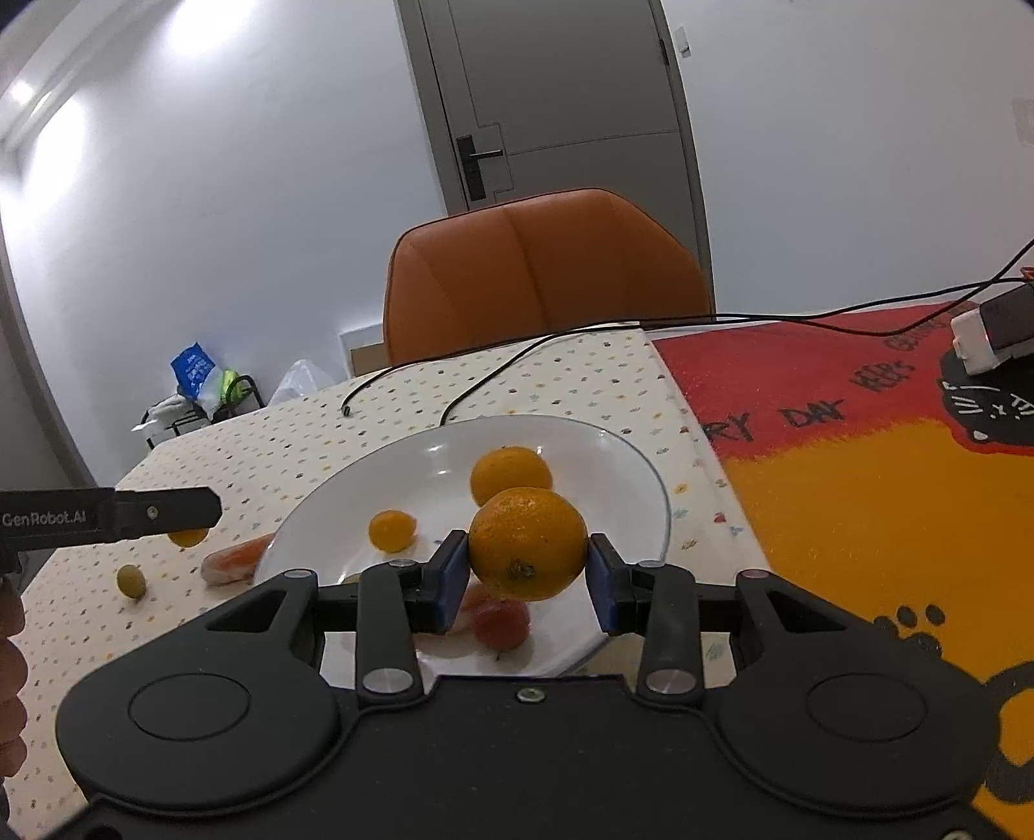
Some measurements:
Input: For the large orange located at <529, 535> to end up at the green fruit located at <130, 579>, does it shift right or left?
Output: Left.
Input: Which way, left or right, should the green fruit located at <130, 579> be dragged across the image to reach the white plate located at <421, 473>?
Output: Right.
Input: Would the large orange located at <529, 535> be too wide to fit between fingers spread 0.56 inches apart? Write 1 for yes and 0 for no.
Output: 1
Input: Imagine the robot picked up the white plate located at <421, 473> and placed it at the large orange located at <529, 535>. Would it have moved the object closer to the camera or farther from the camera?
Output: Closer.
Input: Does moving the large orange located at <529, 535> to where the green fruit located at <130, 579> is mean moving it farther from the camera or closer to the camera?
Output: Farther.
